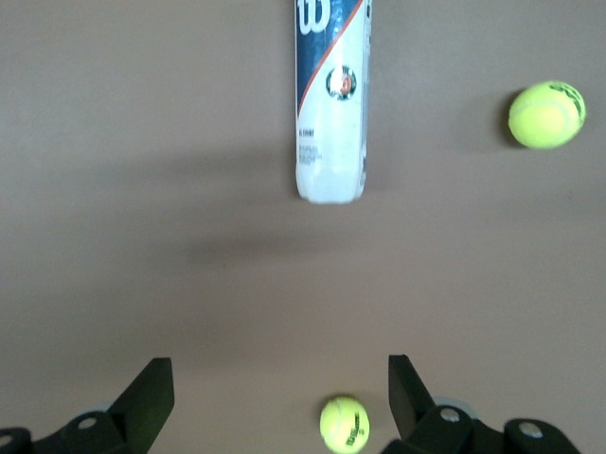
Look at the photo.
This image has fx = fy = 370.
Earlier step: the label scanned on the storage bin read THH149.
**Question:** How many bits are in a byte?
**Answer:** Eight bits

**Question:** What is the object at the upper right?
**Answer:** A tennis ball

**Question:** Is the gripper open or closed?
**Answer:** The gripper is open.

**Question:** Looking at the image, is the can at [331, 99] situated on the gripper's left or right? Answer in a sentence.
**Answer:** That's right.

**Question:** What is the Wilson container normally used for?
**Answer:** Storing sports balls

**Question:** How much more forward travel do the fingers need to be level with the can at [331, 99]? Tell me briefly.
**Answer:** 19.6 centimeters from the fingertips.

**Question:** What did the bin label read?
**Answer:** The bin label read THH149.

